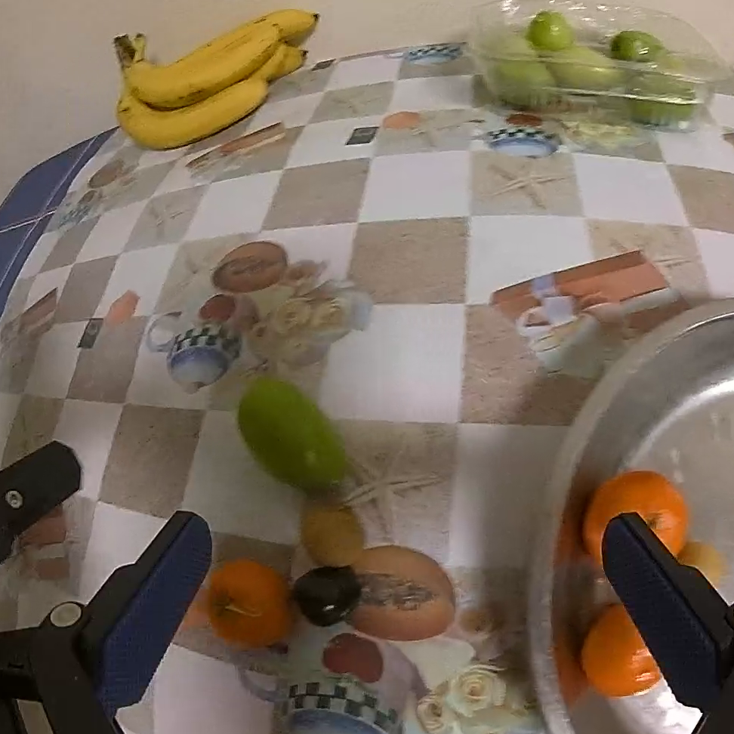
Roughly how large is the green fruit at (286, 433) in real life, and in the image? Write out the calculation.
Physical size ≈ 5.5 cm
Edge pixels: (245, 392), (336, 483)
Size in the image = √((336 - 245)² + (483 - 392)²) = 129 px
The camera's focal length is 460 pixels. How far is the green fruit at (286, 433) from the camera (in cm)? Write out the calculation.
Distance = focal length × physical size / size in the image = 460 × 5.5 / 129 = 19.6 cm
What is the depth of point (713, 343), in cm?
16.8
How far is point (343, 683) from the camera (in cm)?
16.1
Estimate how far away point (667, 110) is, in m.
0.24
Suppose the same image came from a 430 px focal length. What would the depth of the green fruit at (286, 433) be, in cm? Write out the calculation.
Distance = focal length × physical size / size in the image = 430 × 5.5 / 129 = 18.3 cm
